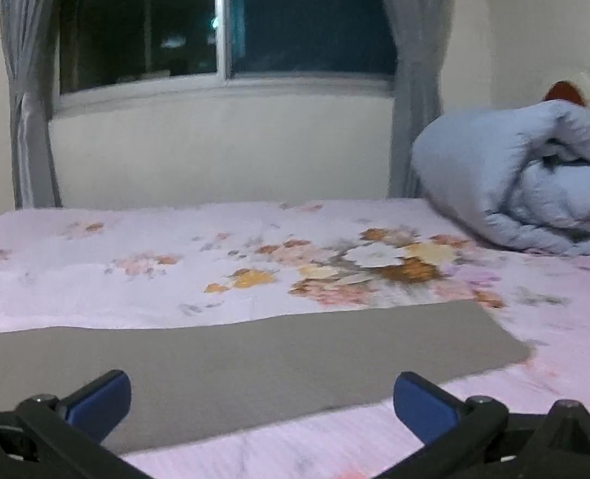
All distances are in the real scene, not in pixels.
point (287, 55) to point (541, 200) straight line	1.3 m.
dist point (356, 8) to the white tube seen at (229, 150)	Not in frame.
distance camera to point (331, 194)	1.7 m.
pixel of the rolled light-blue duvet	(528, 182)
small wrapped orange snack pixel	No small wrapped orange snack in view.
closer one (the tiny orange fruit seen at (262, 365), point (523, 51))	Not in the image.
